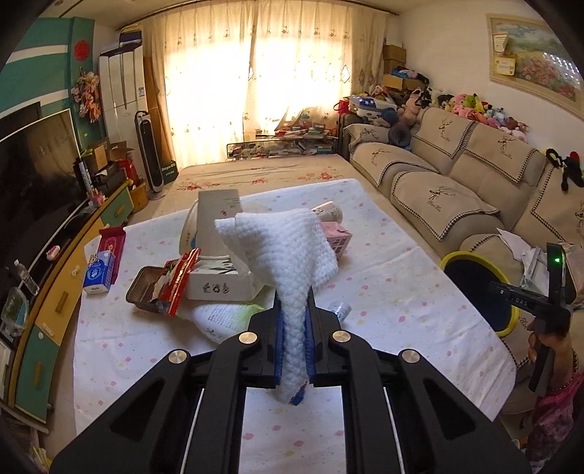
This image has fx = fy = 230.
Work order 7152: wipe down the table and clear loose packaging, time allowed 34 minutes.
Query: Which is the more distant of the table @ 383,292 and the red box @ 113,241?
Result: the red box
Query: How much is the distance from the red box @ 113,241 to the table @ 383,292 (mm)? No need to be exact.
Result: 491 millimeters
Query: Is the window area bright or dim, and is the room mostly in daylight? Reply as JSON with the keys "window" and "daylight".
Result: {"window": "bright", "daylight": true}
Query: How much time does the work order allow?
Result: 34 minutes
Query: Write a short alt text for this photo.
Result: A gripper holds a white sheet above a cluttered white table in a living room.
Query: What's the camera depth reading for the brown tray @ 141,288 (mm)? No need to be exact.
Result: 279 millimeters
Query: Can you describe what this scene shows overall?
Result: This is a lived-in room with a large pale table in the middle, holding boxes, packets and other small items. A black gripper reaches in from the bottom with a white sheet in its grasp. Around the table are a beige sofa with soft toys along its back, a curtained window and a cabinet with coloured drawers.
